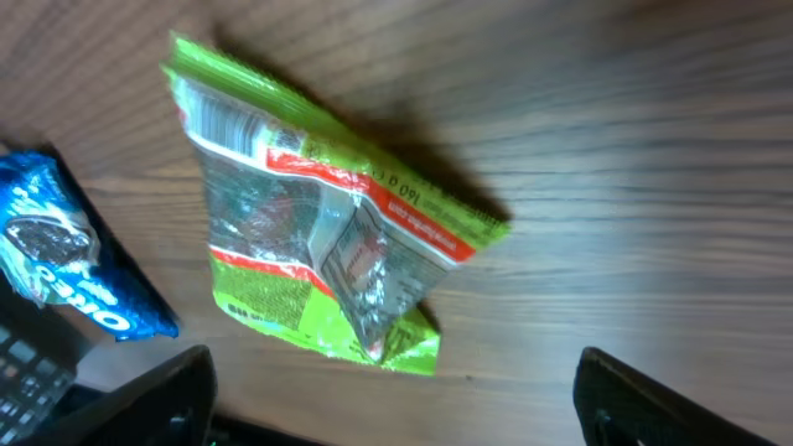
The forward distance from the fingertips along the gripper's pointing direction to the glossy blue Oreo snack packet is 17.2 cm.
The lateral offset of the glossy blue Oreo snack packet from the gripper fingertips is 23.4 cm left.
